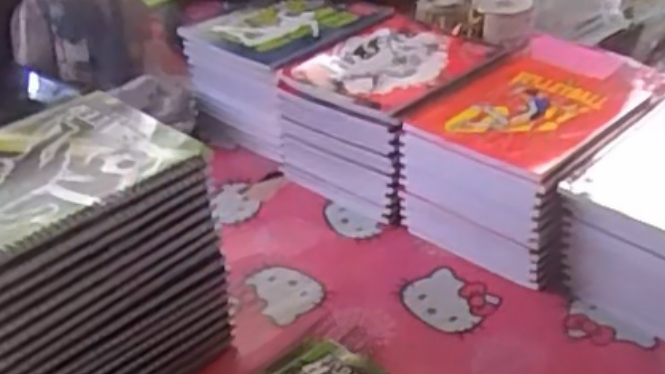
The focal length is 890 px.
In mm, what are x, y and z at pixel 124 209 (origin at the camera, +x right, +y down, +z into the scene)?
(-140, 15, 613)

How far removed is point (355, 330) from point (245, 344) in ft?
0.311

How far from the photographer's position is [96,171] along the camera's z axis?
62.7 cm

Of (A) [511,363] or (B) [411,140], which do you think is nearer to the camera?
(A) [511,363]

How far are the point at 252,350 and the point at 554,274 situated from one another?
0.269 meters

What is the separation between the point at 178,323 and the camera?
0.698 metres

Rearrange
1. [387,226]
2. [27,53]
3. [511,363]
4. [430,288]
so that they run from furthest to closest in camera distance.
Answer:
1. [27,53]
2. [387,226]
3. [430,288]
4. [511,363]

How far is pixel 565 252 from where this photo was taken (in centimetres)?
75.0

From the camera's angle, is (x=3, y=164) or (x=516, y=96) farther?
(x=516, y=96)

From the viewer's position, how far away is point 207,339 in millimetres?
720

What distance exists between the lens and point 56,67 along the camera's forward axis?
1.075 metres

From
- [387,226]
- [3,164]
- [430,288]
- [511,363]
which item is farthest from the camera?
[387,226]

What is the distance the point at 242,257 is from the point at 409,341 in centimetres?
19.9

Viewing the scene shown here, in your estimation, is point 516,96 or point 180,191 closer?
point 180,191

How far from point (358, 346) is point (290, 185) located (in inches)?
10.43

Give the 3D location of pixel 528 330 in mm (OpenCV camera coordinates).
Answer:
(165, 120, 737)

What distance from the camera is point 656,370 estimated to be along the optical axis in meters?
0.693

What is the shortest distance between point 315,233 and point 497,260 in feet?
0.599

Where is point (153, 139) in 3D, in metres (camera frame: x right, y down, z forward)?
(-0.130, -0.034, 0.663)

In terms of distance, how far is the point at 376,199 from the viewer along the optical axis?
0.870 metres

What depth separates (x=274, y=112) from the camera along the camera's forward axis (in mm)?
931

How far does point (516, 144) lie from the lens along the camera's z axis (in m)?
0.758

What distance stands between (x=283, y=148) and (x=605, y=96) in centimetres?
32.8
